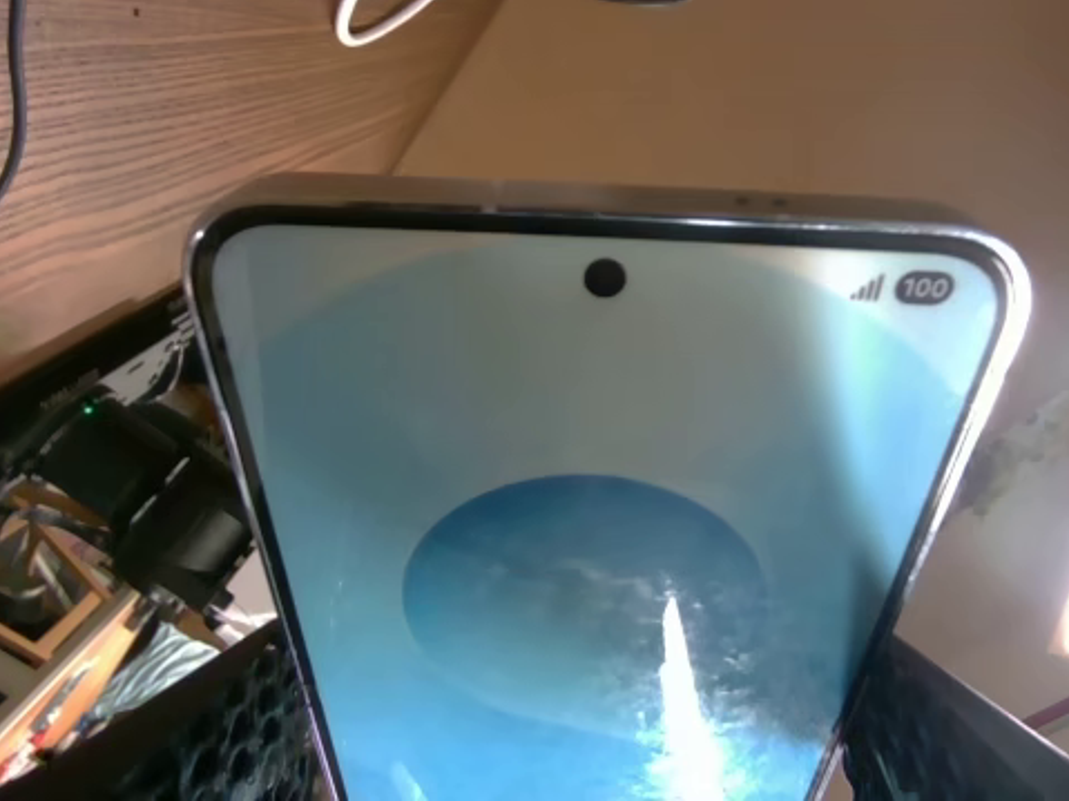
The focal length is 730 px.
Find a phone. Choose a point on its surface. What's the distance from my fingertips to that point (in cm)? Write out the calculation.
Where the fingertips would meet: pixel (575, 657), depth ≈ 9.5 cm
Phone: pixel (608, 402), depth ≈ 6.9 cm
Ahead = object depth - fingertip depth = 6.9 - 9.5 = -2.6 cm
Right of the fingertips ≈ 0.3 cm
Down from the fingertips ≈ -3.4 cm
Straight-line distance = √(ahead² + right² + down²) = √((-2.6)² + 0.3² + (-3.4)²) = 4.3 cm
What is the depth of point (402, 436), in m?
0.071
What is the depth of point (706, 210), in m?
0.061
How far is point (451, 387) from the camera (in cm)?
6.8
